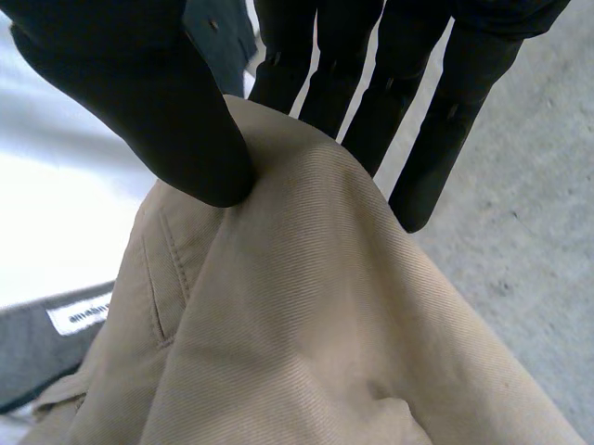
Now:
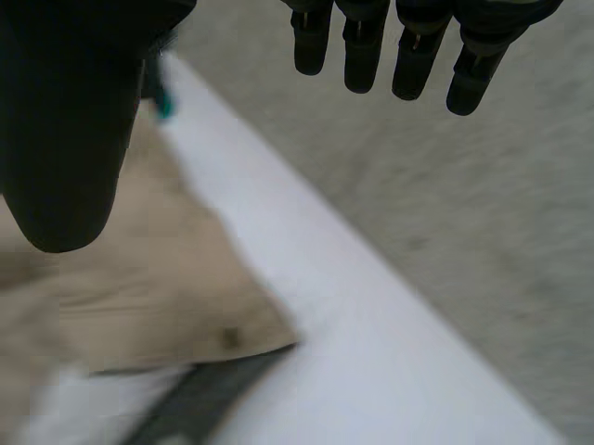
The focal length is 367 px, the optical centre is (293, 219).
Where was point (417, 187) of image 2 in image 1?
[508, 225]
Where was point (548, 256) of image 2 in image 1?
out of view
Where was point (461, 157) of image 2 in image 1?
[567, 194]
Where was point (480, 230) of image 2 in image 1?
[587, 280]
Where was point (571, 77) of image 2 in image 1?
out of view
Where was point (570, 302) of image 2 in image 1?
out of view
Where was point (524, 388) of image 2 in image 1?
out of view
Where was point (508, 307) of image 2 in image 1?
out of view
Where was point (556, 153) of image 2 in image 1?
out of view
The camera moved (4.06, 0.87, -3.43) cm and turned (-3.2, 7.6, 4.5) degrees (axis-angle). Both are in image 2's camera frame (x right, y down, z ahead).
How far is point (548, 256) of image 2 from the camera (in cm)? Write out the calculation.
Same point in image 1: out of view, so can't triangulate
Depth: about 55.9 cm
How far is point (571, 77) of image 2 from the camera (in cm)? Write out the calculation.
Same point in image 1: out of view, so can't triangulate
Depth: about 50.9 cm
